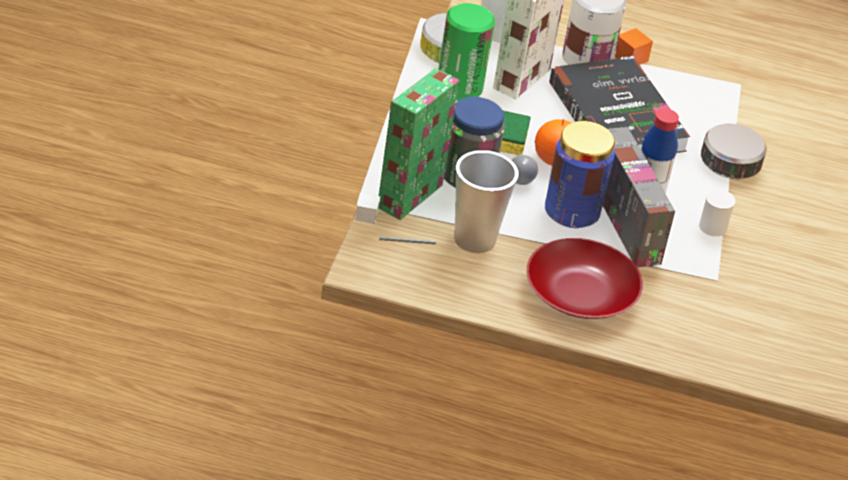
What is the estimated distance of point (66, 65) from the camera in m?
3.842

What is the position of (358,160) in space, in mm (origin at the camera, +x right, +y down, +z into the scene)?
(-120, -146, 3731)

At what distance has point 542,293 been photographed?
2481 millimetres

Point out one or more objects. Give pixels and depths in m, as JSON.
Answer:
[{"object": "can", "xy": [467, 47], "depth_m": 2.707}, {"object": "box", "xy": [637, 203], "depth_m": 2.523}]

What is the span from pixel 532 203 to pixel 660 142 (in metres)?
0.184

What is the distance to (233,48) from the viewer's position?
3945 mm

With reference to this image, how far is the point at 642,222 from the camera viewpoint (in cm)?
251.4

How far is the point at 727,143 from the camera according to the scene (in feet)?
8.895

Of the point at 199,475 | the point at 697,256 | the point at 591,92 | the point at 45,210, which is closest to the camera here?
the point at 697,256

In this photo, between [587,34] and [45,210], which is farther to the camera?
[45,210]

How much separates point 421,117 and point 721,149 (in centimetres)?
46.0

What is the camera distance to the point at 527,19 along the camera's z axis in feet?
8.864

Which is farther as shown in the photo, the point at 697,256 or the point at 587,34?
the point at 587,34

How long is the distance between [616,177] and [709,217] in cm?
13.3

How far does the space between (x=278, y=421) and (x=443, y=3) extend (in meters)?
1.241

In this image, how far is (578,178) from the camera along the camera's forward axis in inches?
99.80

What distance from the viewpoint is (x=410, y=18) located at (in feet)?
13.428

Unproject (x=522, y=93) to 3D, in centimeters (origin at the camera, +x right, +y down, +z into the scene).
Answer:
(13.6, -20.2, 279.5)
